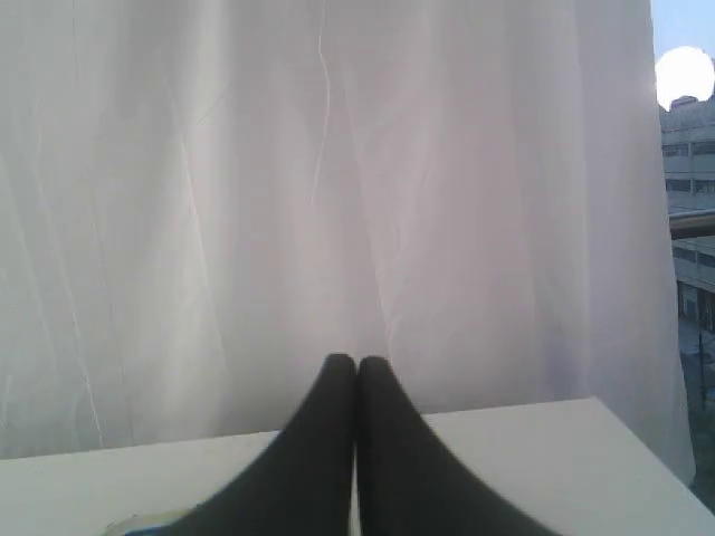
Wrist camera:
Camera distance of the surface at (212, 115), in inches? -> 27.9 inches
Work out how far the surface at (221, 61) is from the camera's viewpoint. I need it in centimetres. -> 69.6 centimetres
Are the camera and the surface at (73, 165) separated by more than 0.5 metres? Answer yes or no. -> yes
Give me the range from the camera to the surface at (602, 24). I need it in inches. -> 26.6 inches
